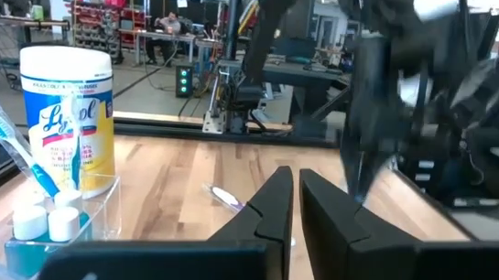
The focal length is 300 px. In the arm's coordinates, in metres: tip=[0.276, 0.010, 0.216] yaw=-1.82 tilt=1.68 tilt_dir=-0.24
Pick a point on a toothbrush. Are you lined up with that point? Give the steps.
Toothbrush: pixel (1, 128)
Going straight down, the gripper lands: below the image
Gap right in the image ≈ -0.275 m
Gap up in the image ≈ 0.182 m
Image right, in the arm's axes = (cos(yaw), sin(yaw)) = (cos(-1.82), sin(-1.82)) = (-0.247, -0.969)
Image up, in the arm's axes = (-sin(yaw), cos(yaw)) = (0.969, -0.247)
Move = gap right × image right + gap up × image up = -0.275 × (-0.247, -0.969) + 0.182 × (0.969, -0.247) = (0.244, 0.222) m
Target = tip + move = (0.276, 0.010) + (0.244, 0.222) = (0.520, 0.232) m
Distance to move = √(0.244² + 0.222²) = 0.330 m
Lined up (within 0.02 m)? 0.330 ≥ 0.02, so no
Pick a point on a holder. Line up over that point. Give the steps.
Holder: pixel (19, 257)
Going straight down, the gripper lands: below the image
Gap right in the image ≈ -0.215 m
Gap up in the image ≈ 0.118 m
Image right, in the arm's axes = (cos(yaw), sin(yaw)) = (cos(-1.82), sin(-1.82)) = (-0.247, -0.969)
Image up, in the arm's axes = (-sin(yaw), cos(yaw)) = (0.969, -0.247)
Move = gap right × image right + gap up × image up = -0.215 × (-0.247, -0.969) + 0.118 × (0.969, -0.247) = (0.167, 0.179) m
Target = tip + move = (0.276, 0.010) + (0.167, 0.179) = (0.443, 0.189) m
Distance to move = √(0.167² + 0.179²) = 0.245 m
Lined up already (within 0.02 m)? 0.245 ≥ 0.02, so no
